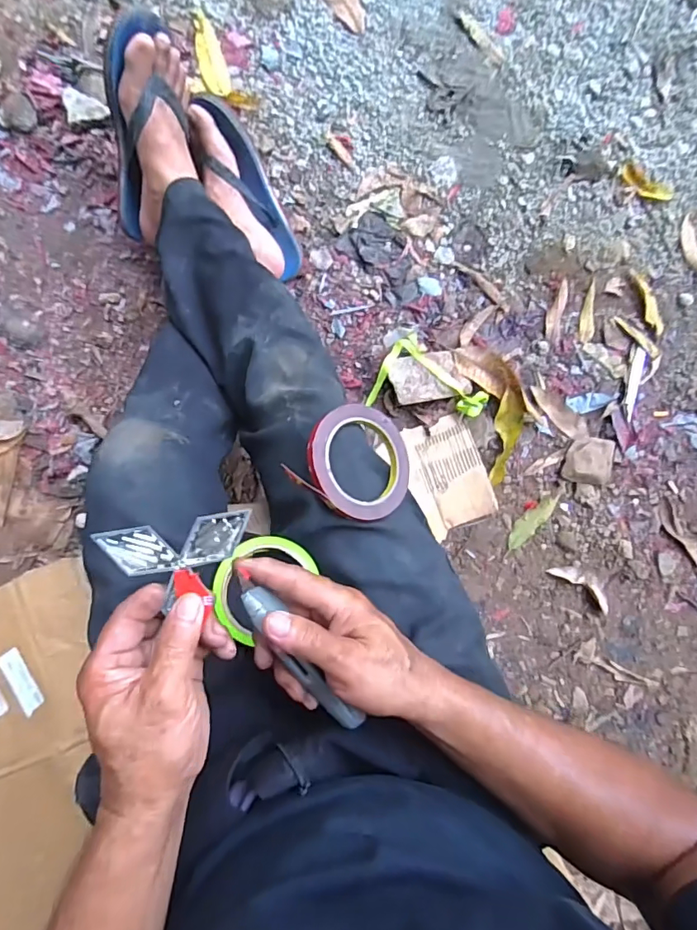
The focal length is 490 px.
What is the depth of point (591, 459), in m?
0.78
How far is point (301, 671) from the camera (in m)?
0.33
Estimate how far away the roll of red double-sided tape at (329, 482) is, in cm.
44.3
